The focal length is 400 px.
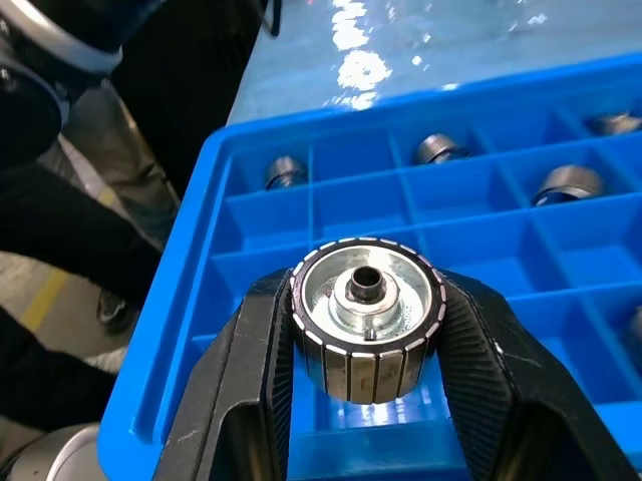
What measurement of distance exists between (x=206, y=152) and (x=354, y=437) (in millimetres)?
194

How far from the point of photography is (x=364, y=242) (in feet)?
0.31

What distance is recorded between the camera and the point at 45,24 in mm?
189

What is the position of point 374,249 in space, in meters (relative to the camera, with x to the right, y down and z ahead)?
(0.014, 0.002, 0.095)

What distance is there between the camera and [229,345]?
69 millimetres

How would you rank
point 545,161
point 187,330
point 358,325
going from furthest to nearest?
point 545,161 > point 187,330 > point 358,325

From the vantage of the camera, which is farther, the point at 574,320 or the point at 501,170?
the point at 501,170

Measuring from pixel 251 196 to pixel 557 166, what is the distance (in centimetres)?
17.4

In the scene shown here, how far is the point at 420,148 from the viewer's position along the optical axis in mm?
245

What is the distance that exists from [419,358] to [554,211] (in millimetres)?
145

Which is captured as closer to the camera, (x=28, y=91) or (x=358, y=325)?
(x=358, y=325)

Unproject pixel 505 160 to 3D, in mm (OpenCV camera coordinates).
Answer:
(105, -45, 219)

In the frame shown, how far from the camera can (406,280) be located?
9.0cm

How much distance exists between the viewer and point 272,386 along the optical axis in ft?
0.20

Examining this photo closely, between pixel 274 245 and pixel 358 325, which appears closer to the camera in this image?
pixel 358 325

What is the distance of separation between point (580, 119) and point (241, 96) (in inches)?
13.41

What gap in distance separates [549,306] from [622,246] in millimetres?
71

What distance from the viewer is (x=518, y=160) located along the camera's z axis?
0.22 m

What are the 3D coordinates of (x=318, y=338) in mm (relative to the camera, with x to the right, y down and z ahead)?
(0, 19, 79)

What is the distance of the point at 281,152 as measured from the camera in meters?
0.26

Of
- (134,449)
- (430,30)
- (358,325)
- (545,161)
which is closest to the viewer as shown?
(358,325)

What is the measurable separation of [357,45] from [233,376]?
1.705ft

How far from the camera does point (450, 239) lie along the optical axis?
19.6 cm
